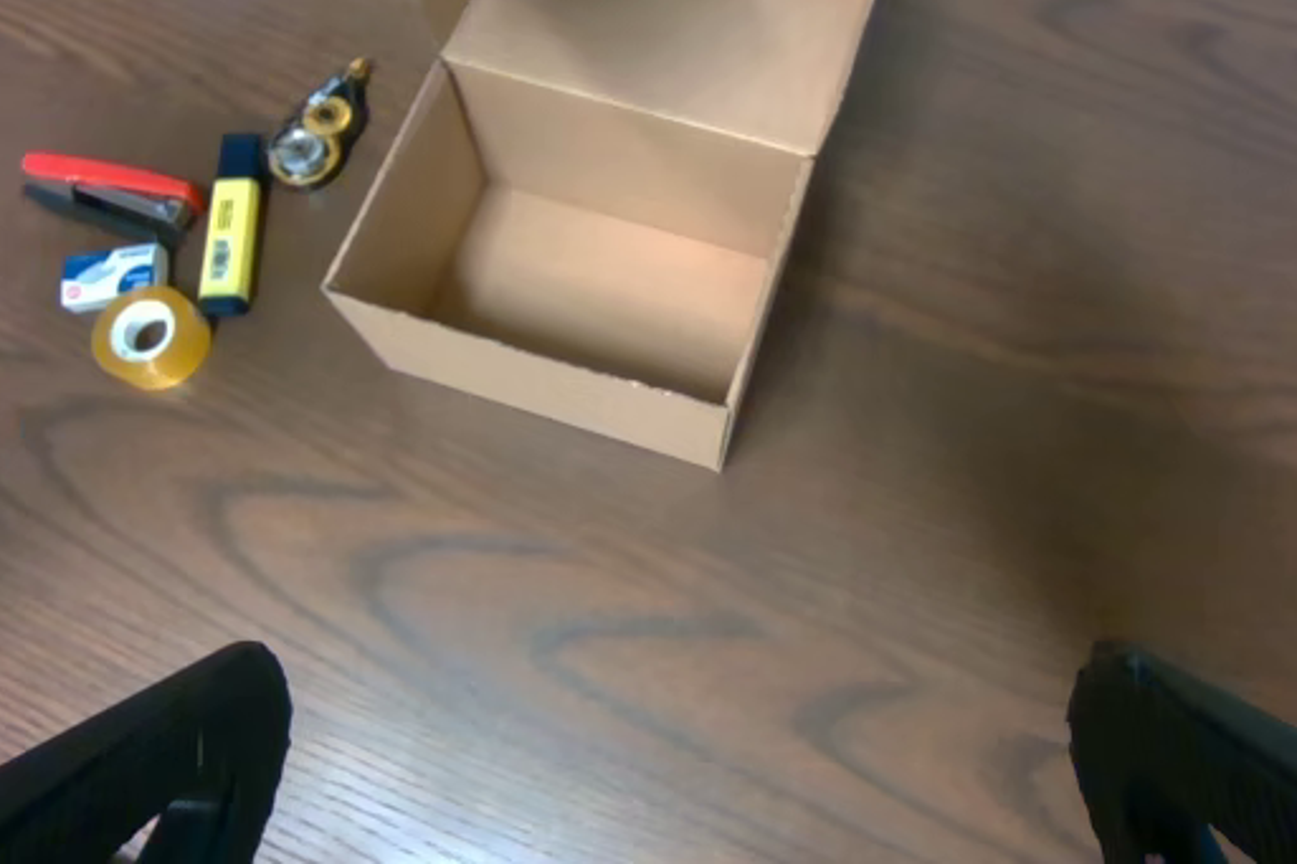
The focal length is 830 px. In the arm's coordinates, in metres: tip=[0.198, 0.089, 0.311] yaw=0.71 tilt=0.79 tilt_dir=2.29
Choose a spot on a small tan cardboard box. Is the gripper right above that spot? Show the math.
Small tan cardboard box: pixel (553, 279)
Where the gripper would land: (677, 714)
Gap right in the image ≈ -0.071 m
Gap up in the image ≈ 0.234 m
Image right, in the arm's axes = (cos(yaw), sin(yaw)) = (cos(0.71), sin(0.71)) = (0.758, 0.652)
Image up, in the arm's axes = (-sin(yaw), cos(yaw)) = (-0.652, 0.758)
Move = gap right × image right + gap up × image up = -0.071 × (0.758, 0.652) + 0.234 × (-0.652, 0.758) = (-0.206, 0.131) m
New position = tip + move = (0.198, 0.089) + (-0.206, 0.131) = (-0.008, 0.220) m
Distance to move = √((-0.206)² + 0.131²) = 0.244 m
Lined up (within 0.02 m)? 0.244 ≥ 0.02, so no
